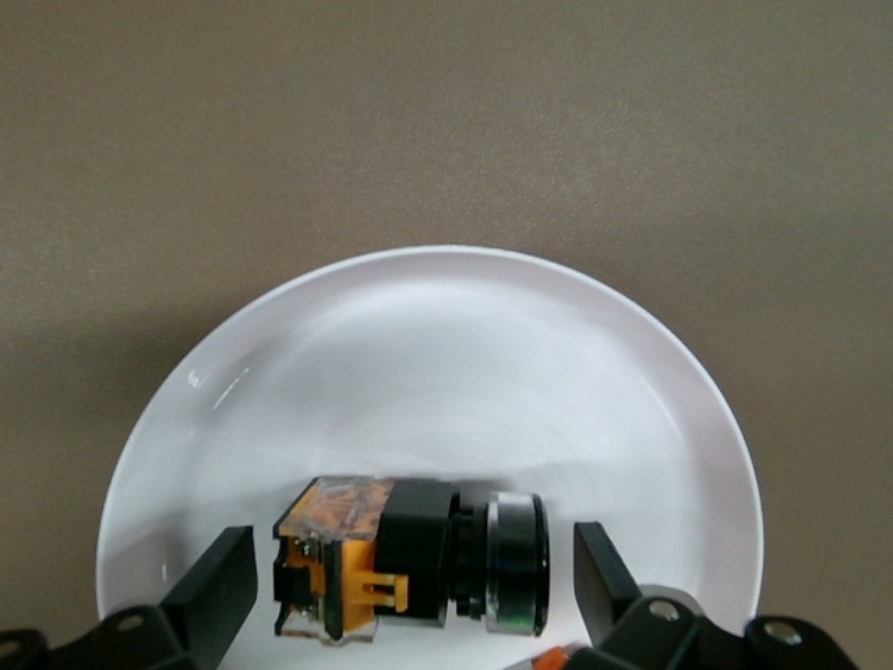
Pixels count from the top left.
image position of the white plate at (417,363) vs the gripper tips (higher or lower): higher
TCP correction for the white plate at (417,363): right by 0 cm / up by 5 cm
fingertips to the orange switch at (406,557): 4 cm
